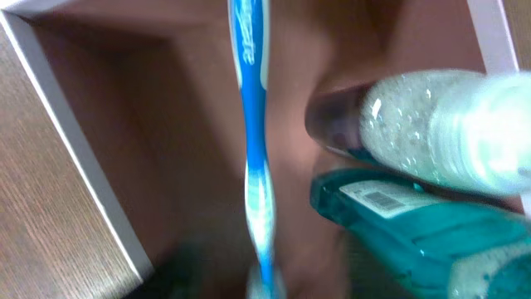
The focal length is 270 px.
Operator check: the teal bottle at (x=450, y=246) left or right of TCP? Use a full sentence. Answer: The teal bottle at (x=450, y=246) lies to the gripper's right.
